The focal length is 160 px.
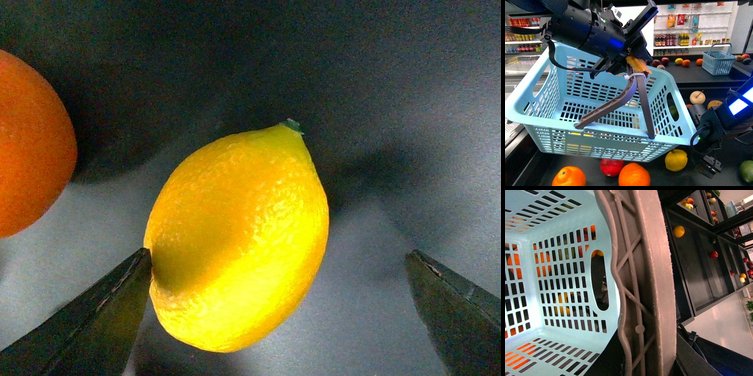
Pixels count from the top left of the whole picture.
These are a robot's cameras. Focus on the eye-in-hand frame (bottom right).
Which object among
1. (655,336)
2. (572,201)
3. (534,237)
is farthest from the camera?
(534,237)

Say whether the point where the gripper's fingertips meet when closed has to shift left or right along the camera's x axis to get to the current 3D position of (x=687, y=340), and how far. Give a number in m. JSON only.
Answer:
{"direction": "right", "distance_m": 0.119}

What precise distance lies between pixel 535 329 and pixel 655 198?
0.337 meters

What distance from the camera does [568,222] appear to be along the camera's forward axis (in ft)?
0.857

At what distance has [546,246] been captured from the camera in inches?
12.02

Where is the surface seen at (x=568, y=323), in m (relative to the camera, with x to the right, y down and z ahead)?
(-0.115, 0.075, 0.294)

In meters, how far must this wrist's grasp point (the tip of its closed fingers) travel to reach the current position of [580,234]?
0.204

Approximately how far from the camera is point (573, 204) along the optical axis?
21.9cm

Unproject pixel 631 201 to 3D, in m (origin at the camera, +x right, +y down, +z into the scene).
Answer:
(0.001, -0.037, 0.067)

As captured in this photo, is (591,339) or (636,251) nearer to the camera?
(636,251)

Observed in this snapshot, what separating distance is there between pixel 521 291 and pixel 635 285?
318 mm

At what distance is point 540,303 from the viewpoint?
12.36 inches

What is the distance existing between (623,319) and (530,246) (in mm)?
316

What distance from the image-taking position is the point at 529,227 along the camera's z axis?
0.925 feet

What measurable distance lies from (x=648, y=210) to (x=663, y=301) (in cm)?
4.1

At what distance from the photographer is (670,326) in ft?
0.227

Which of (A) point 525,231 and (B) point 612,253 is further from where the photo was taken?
(A) point 525,231

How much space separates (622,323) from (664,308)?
0.065 feet

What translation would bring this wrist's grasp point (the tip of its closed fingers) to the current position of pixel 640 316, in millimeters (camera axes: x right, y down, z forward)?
(-4, -7, -34)

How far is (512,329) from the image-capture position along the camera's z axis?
0.276 m

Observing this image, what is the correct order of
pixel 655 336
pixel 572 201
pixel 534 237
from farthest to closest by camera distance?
pixel 534 237 → pixel 572 201 → pixel 655 336

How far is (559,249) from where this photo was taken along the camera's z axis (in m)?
0.283

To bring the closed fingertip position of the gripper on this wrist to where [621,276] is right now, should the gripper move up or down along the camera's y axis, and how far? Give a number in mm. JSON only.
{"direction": "up", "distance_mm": 25}

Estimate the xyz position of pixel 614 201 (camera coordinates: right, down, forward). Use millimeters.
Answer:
(-6, -37, 68)

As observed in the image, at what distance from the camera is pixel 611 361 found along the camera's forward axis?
0.210 feet

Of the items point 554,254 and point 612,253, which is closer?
point 612,253
